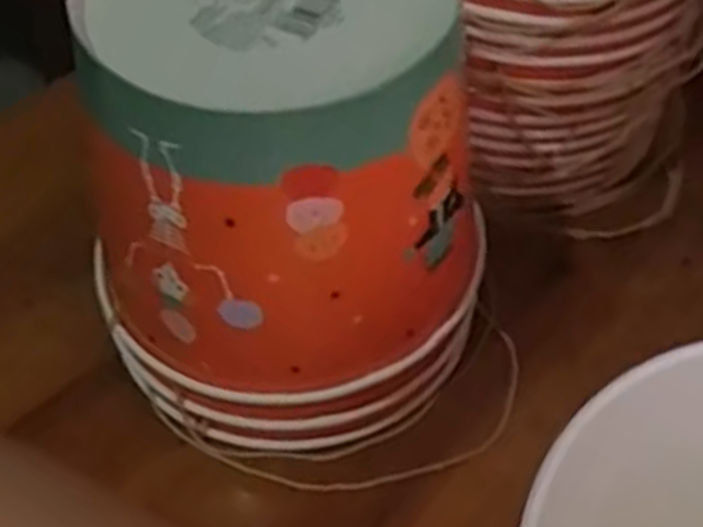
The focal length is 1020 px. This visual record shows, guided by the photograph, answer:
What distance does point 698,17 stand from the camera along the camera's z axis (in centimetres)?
45.4

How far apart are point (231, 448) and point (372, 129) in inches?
6.46

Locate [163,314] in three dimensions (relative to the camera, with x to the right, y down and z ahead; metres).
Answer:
(-0.070, 0.019, 0.385)

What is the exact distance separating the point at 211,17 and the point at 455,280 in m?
0.139

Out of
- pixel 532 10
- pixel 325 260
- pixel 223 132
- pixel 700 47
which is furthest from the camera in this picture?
pixel 700 47

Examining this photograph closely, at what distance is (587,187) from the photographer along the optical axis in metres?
0.498

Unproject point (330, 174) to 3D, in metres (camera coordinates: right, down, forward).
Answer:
(-0.007, -0.028, 0.326)

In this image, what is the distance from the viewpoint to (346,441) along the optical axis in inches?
16.56

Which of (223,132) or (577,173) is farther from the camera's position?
(577,173)

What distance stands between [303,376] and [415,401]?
6.4cm

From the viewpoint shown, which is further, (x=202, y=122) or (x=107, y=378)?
(x=107, y=378)

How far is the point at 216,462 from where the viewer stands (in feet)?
1.376

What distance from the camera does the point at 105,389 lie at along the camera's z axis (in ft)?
1.426

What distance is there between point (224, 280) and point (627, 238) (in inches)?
9.02

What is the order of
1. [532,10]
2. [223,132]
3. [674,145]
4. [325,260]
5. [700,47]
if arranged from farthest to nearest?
1. [674,145]
2. [700,47]
3. [532,10]
4. [325,260]
5. [223,132]

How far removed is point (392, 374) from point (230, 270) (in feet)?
0.294

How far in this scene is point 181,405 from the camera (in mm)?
416

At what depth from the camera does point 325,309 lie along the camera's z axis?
1.208ft

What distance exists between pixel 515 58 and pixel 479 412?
0.153 m

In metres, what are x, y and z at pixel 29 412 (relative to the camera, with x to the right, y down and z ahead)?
(-0.135, 0.063, 0.432)

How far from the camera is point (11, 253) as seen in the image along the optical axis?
46.2 cm

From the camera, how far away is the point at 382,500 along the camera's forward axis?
1.345 feet

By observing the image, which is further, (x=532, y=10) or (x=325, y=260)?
(x=532, y=10)
